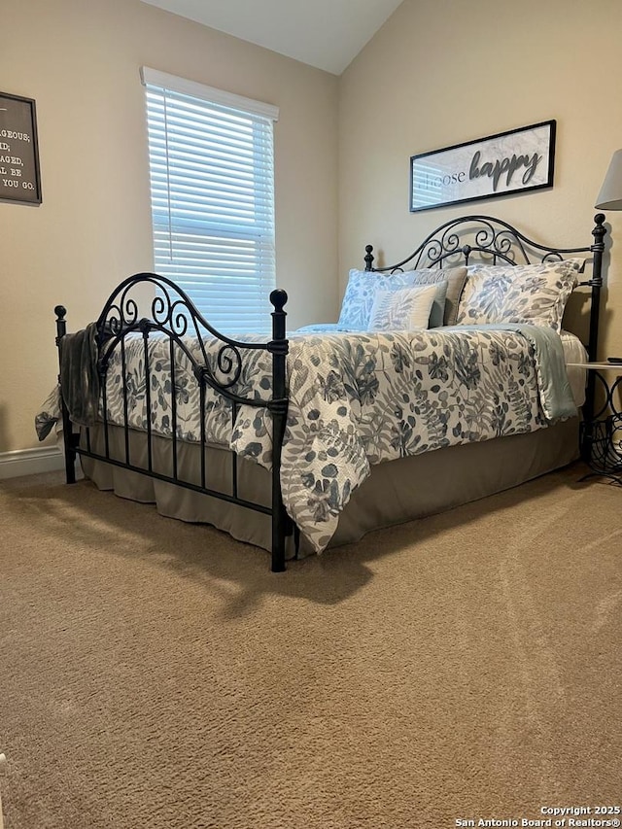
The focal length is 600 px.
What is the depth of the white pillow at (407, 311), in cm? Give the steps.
Edge pixels: (372, 308), (432, 308)
True size ≈ 30.7 cm
Size in the image = 432 − 372 = 60 px
Distance from the camera = focal length × true size ÷ size in the image = 600 × 30.7 ÷ 60 = 307.0 cm
